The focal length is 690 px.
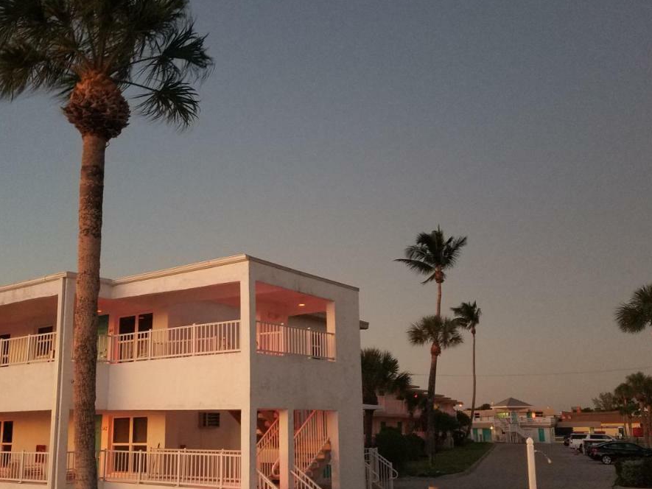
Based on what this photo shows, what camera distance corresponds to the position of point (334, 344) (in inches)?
714

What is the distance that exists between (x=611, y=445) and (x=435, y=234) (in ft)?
53.2

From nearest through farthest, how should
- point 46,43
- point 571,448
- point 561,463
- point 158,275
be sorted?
point 46,43, point 158,275, point 561,463, point 571,448

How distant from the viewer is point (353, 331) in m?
18.9

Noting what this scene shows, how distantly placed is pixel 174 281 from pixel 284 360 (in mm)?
3462

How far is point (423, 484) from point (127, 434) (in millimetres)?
14793

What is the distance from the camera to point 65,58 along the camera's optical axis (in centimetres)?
1445

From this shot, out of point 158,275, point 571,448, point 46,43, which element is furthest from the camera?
point 571,448

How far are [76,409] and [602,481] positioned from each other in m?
23.9

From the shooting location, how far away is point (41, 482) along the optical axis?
16.7 meters

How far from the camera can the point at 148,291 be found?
694 inches

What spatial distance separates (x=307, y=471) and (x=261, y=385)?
10.2ft

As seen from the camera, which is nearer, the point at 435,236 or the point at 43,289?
the point at 43,289

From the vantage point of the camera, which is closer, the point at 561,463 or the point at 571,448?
the point at 561,463

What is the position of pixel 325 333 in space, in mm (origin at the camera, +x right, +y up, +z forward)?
(-25, -2323, 18016)

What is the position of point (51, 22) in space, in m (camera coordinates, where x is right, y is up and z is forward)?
(-5.56, 4.50, 13.92)

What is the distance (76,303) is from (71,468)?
5861 mm

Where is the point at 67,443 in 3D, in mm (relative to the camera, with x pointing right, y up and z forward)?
(-6445, -4970, 16765)

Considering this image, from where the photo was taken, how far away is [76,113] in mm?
13764

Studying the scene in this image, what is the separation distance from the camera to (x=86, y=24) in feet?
45.6

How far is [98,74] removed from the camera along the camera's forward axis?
14.3 meters

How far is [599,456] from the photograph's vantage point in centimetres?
4143
